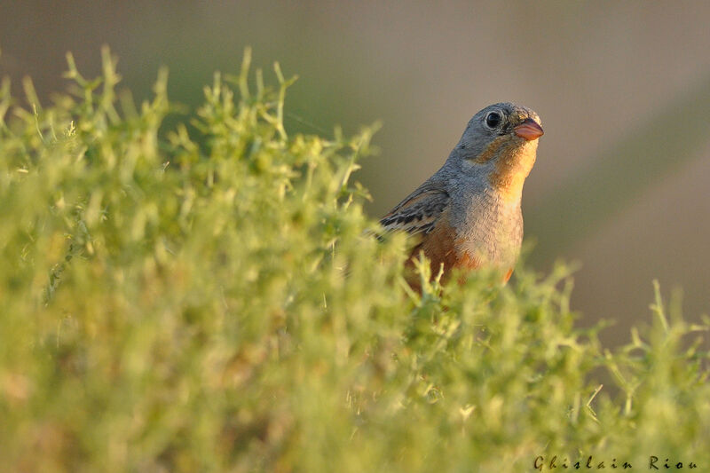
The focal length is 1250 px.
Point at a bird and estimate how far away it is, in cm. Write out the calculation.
Location: (474, 196)
Opposite edges: (419, 288), (525, 107)
Apparent size = sqrt((525 - 419)^2 + (288 - 107)^2) = 210 px
Actual size ≈ 8.0 cm
Depth = focal length * actual size / apparent size = 1250 * 8.0 / 210 = 47.6 cm
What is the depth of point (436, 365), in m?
0.27
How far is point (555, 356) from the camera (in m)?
0.27
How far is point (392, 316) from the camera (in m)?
0.26
